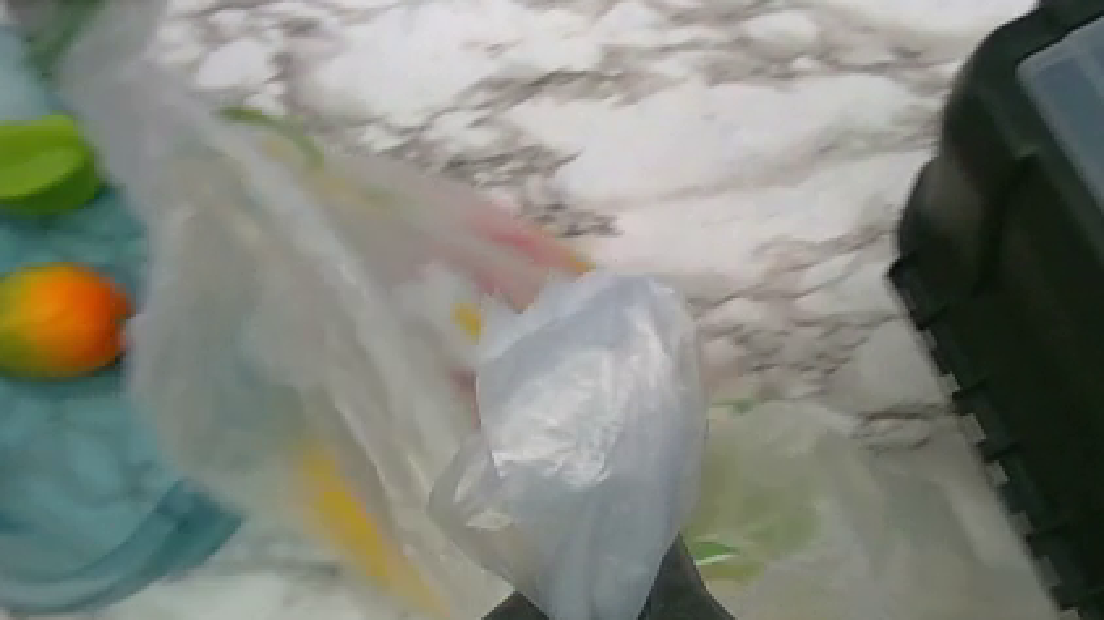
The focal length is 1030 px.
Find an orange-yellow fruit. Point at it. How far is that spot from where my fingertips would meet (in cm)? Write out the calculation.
Where the fingertips would meet: pixel (624, 529), depth ≈ 14.9 cm
Orange-yellow fruit: pixel (45, 320), depth ≈ 53.8 cm
Ahead = object depth - fingertip depth = 53.8 - 14.9 = 38.9 cm
Right of the fingertips ≈ -32.2 cm
Down from the fingertips ≈ -5.8 cm
Straight-line distance = sqrt(ahead^2 + right^2 + down^2) = sqrt(38.9^2 + (-32.2)^2 + (-5.8)^2) = 50.8 cm
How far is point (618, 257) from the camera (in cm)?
54.0
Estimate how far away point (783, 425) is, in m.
0.490
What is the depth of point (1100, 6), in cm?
29.2
